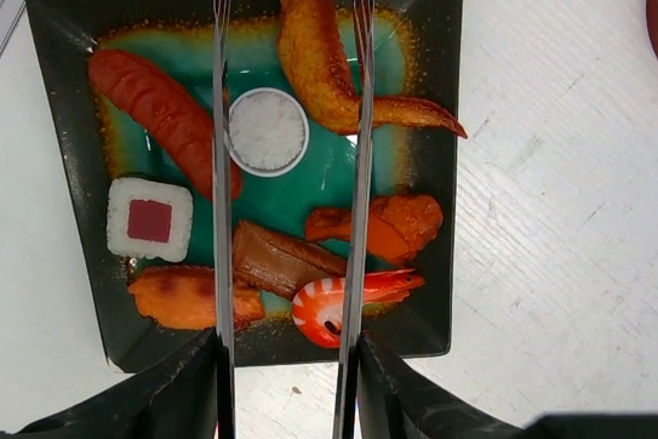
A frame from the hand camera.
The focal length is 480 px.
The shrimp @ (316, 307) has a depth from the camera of 26.4 cm.
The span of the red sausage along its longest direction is 7.2 cm.
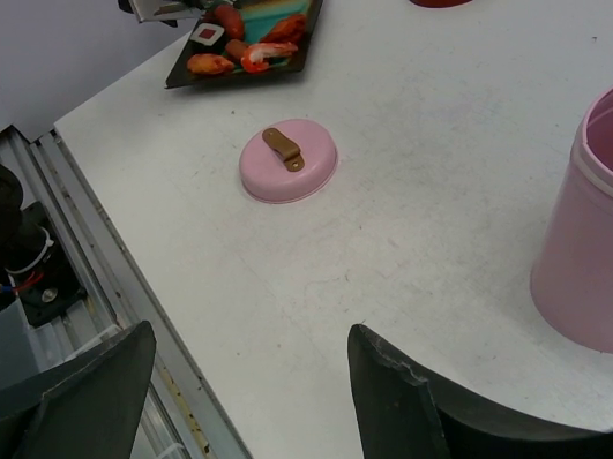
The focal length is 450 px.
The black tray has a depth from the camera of 66.0 cm.
